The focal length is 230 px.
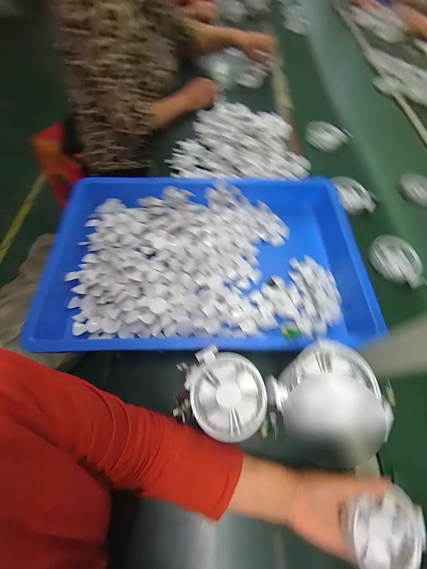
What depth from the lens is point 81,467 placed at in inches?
8.17

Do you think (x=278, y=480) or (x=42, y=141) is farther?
(x=42, y=141)

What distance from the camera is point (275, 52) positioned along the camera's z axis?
896mm

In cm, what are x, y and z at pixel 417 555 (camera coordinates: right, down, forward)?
(24.1, 32.0, 27.6)

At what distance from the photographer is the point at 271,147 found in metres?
0.68

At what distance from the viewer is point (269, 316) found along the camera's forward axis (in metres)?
0.45

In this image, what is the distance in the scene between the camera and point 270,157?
26.29 inches

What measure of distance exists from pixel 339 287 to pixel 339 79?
1553 mm

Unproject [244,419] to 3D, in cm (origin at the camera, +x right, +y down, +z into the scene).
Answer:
(3.9, 17.0, 29.2)

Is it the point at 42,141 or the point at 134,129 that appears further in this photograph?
the point at 42,141

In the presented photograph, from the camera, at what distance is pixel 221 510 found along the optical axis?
30.7 cm

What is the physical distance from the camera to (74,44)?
0.64 m

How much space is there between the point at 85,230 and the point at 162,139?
467mm

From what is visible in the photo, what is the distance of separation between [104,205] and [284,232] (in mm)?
434

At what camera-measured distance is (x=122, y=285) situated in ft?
1.44

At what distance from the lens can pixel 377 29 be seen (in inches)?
47.13

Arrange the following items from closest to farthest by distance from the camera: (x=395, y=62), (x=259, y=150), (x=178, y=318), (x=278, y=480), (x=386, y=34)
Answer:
(x=278, y=480)
(x=178, y=318)
(x=259, y=150)
(x=395, y=62)
(x=386, y=34)

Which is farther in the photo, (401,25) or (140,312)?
(401,25)

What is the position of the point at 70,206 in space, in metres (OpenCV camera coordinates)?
(-0.332, -0.181, 0.540)

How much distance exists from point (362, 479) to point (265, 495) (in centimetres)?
12.2

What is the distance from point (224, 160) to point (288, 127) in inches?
10.09

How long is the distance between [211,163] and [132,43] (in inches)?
15.39

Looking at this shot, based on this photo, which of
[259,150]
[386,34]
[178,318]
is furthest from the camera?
[386,34]
